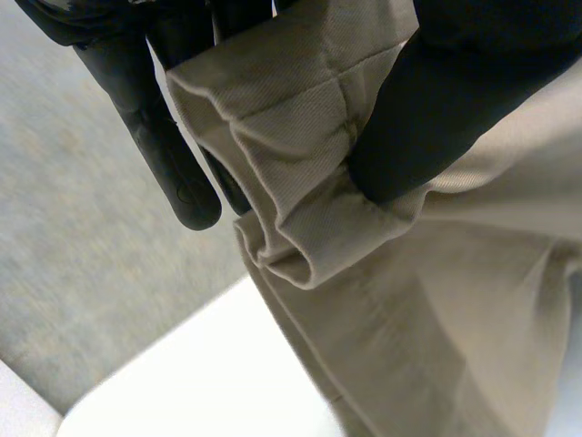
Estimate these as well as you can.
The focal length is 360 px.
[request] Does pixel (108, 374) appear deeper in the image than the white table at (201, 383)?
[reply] Yes
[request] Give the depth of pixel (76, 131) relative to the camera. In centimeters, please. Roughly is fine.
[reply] 63
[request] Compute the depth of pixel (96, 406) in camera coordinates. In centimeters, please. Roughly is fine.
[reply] 63
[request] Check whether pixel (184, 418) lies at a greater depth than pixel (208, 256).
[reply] No
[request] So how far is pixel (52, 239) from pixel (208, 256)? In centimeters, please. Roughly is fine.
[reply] 28
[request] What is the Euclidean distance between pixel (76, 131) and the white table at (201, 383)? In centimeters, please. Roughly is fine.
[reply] 48
